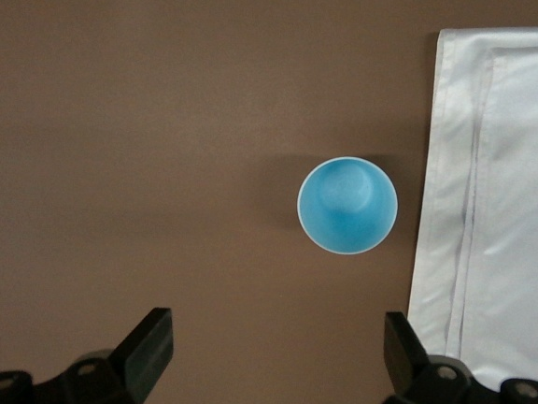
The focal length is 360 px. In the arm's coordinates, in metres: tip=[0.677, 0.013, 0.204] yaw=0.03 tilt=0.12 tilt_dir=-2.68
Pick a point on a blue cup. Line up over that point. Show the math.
Blue cup: pixel (347, 203)
Spot straight below the gripper: (313, 224)
Error right in the picture ≈ 0.035 m
Error up in the picture ≈ 0.022 m
Picture right, in the arm's axes = (cos(yaw), sin(yaw)) = (cos(0.03), sin(0.03)) = (1.000, 0.030)
Picture up, in the arm's axes = (-sin(yaw), cos(yaw)) = (-0.030, 1.000)
Move = error right × picture right + error up × picture up = 0.035 × (1.000, 0.030) + 0.022 × (-0.030, 1.000) = (0.034, 0.023) m
Goal = tip + move = (0.677, 0.013) + (0.034, 0.023) = (0.711, 0.036) m
Length of the move = √(0.034² + 0.023²) = 0.041 m
Lined up already (within 0.02 m)? 0.041 ≥ 0.02, so no
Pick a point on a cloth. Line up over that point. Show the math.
Cloth: pixel (505, 292)
Spot straight below the gripper: (313, 224)
Error right in the picture ≈ 0.190 m
Error up in the picture ≈ -0.068 m
Picture right, in the arm's axes = (cos(yaw), sin(yaw)) = (cos(0.03), sin(0.03)) = (1.000, 0.030)
Picture up, in the arm's axes = (-sin(yaw), cos(yaw)) = (-0.030, 1.000)
Move = error right × picture right + error up × picture up = 0.190 × (1.000, 0.030) + (-0.068) × (-0.030, 1.000) = (0.192, -0.062) m
Goal = tip + move = (0.677, 0.013) + (0.192, -0.062) = (0.869, -0.049) m
Length of the move = √(0.192² + (-0.062)²) = 0.202 m
Lined up already (within 0.02 m)? 0.202 ≥ 0.02, so no
